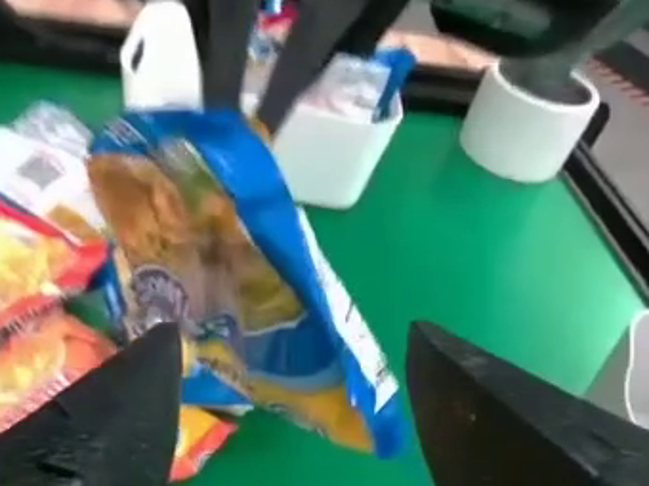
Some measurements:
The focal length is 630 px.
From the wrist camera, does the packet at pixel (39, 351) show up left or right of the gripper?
The lateral correction needed for the packet at pixel (39, 351) is to the left.
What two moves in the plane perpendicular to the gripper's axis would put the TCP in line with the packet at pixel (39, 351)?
In the gripper's frame, pointing the fingers straight at the packet at pixel (39, 351) calls for a shift of 11.1 cm left and 9.1 cm down.
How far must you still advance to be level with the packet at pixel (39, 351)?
The remaining forward travel before the fingers are even with the packet at pixel (39, 351) is 16.1 cm.
